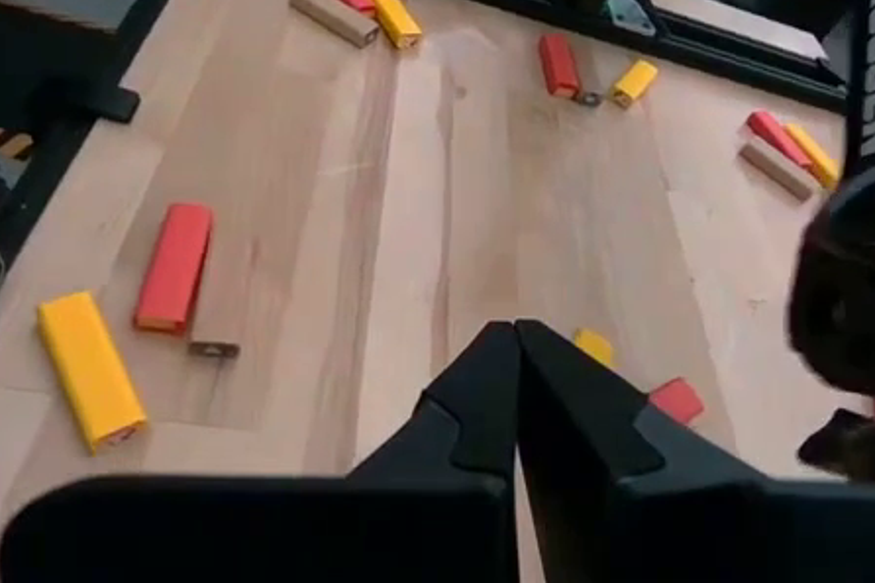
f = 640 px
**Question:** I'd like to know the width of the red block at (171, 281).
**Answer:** 2.5 centimetres.

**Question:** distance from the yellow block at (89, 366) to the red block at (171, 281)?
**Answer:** 5.7 centimetres.

